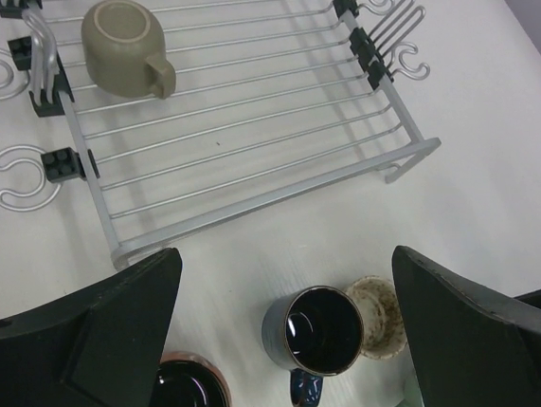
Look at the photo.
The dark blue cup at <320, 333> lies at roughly thirty centimetres from the camera.
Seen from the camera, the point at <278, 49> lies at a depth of forty-five centimetres.
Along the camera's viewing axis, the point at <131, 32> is twenty-eight centimetres out.
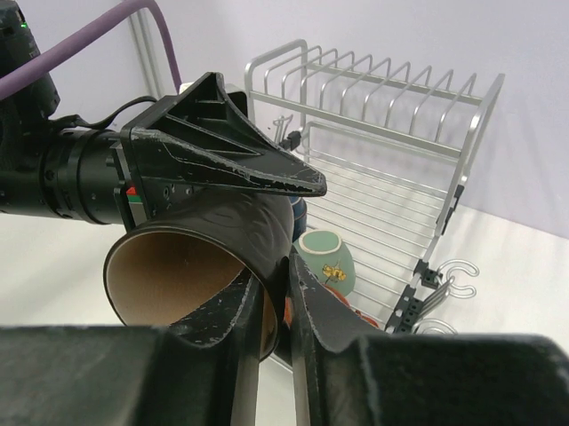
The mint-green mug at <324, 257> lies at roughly thirty-nine centimetres from the camera.
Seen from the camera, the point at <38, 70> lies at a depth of sixteen centimetres.
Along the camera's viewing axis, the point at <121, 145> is fifteen centimetres out.
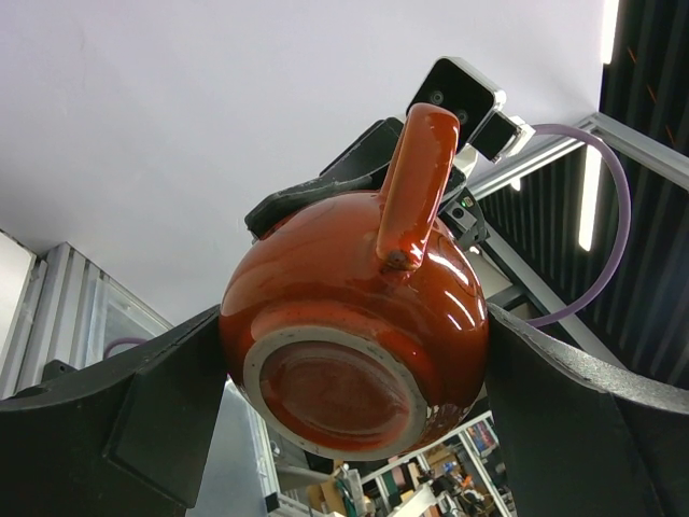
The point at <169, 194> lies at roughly sixty-three centimetres from the camera.
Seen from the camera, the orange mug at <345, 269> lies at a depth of ten centimetres.
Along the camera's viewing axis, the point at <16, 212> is fifty-seven centimetres out.
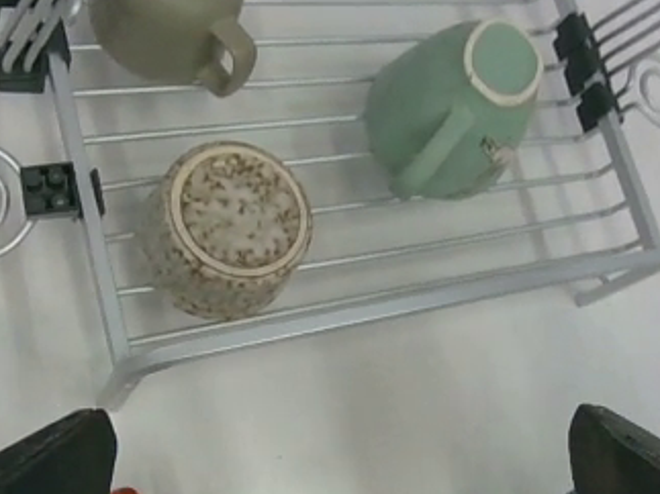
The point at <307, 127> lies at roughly forty-six centimetres from the camera.
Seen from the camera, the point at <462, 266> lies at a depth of forty-seven centimetres.
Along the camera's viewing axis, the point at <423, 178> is thirty-eight centimetres out.
